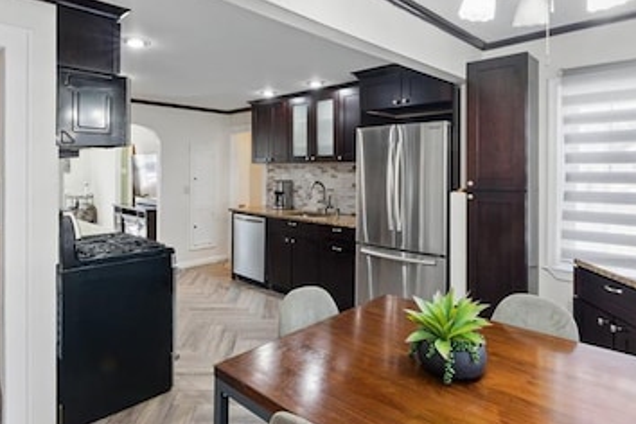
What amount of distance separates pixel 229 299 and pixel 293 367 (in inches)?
147

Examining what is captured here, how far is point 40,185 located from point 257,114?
3.78 m

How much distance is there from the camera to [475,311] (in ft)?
5.06

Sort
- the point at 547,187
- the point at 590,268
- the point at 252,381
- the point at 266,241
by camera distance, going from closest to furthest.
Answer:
1. the point at 252,381
2. the point at 590,268
3. the point at 547,187
4. the point at 266,241

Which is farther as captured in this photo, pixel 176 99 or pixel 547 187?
pixel 176 99

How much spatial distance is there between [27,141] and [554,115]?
335 cm

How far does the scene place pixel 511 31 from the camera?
324 centimetres

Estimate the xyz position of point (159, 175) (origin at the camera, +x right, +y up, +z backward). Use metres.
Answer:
(-2.22, 0.53, -6.04)

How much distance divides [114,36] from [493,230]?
9.43 feet

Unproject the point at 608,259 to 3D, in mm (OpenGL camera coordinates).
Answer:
(1877, -287, -3170)

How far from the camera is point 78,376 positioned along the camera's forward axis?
2.47 m

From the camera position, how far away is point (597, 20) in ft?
9.99

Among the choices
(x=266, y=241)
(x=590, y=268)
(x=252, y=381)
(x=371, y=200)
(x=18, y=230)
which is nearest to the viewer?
(x=252, y=381)

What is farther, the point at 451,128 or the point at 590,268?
the point at 451,128

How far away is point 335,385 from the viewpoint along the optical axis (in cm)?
141

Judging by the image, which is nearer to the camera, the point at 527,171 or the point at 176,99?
the point at 527,171

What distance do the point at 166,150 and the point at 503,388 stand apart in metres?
5.53

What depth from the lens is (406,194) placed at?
3948 mm

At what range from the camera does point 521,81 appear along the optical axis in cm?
322

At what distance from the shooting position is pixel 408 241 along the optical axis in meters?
3.94

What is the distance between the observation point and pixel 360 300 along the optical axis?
441cm

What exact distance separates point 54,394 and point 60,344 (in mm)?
264

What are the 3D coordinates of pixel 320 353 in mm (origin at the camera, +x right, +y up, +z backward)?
(-1, -489, -1655)
